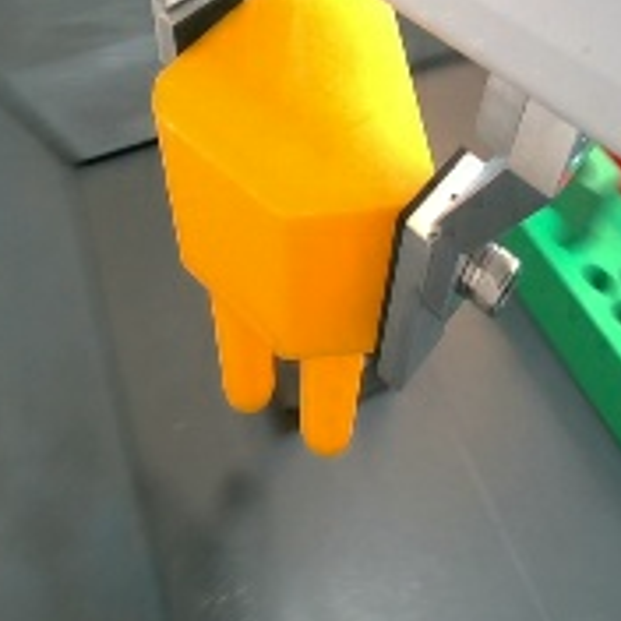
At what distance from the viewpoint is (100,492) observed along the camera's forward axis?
14.61 inches

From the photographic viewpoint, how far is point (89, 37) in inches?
22.23

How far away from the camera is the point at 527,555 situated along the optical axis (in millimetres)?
409

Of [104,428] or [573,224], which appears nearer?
[104,428]

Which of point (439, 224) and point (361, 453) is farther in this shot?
point (361, 453)

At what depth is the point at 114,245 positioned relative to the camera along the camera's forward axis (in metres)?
0.52

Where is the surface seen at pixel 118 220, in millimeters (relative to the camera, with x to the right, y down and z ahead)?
(-188, -66, 532)

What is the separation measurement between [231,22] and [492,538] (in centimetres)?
36.3

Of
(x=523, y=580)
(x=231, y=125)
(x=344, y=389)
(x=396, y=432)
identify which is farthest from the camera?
(x=396, y=432)

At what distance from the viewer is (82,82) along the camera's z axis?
558mm

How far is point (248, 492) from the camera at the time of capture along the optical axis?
41.5 centimetres

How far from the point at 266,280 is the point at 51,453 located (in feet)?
0.94

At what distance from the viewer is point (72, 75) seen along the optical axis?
554mm

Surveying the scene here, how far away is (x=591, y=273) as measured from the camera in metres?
0.49

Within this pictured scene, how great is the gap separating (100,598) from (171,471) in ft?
0.33

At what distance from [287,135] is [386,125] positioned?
0.072 feet

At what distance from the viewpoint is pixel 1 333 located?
0.38 metres

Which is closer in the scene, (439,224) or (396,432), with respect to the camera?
(439,224)

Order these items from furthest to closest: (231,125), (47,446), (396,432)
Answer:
(396,432) → (47,446) → (231,125)

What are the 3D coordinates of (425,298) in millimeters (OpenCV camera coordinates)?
(24, -2, 118)

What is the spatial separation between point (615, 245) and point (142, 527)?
1.416ft

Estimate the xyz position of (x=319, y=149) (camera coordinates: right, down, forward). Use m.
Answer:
(0.002, -0.026, 0.121)

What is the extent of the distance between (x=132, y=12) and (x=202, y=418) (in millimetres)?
349
